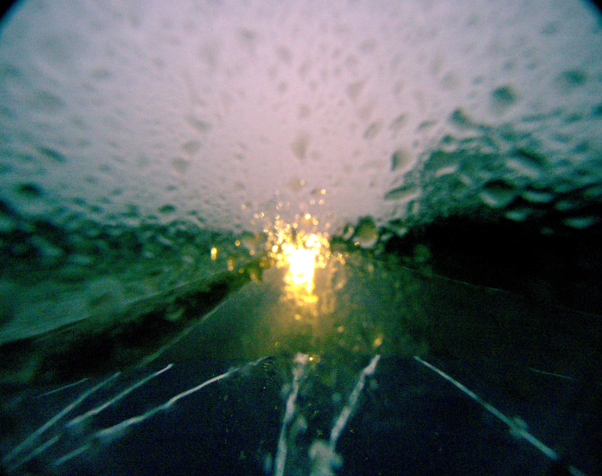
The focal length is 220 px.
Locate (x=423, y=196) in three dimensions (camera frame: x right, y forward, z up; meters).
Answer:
(12.56, 22.61, 4.24)

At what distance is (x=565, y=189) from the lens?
31.2ft

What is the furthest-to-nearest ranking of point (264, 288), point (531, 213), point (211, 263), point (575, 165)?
point (211, 263)
point (531, 213)
point (575, 165)
point (264, 288)

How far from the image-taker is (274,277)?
10.8 m

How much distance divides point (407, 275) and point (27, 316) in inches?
924

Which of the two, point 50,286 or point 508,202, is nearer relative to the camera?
point 508,202

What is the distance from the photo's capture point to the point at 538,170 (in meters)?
16.2

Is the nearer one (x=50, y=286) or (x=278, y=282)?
(x=278, y=282)

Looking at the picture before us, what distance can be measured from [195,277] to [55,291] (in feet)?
42.8

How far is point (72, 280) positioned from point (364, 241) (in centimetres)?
4504

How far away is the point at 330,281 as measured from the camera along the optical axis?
29.5ft

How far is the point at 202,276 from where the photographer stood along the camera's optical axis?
30.6m

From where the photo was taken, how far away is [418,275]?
33.1ft

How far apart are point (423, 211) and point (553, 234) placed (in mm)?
12142

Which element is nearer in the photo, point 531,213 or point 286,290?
point 286,290

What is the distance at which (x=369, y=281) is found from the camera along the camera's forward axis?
29.4 feet

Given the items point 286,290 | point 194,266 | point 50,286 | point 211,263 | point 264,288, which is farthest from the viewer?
point 211,263

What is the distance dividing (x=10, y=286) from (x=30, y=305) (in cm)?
1576

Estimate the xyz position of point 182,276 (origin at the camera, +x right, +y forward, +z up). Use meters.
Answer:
(-16.59, 31.15, -5.47)

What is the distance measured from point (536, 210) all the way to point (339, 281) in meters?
9.65

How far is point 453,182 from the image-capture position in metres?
21.4

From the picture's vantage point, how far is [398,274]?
10937 millimetres

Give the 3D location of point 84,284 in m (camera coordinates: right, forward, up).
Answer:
(-25.19, 26.12, -5.54)
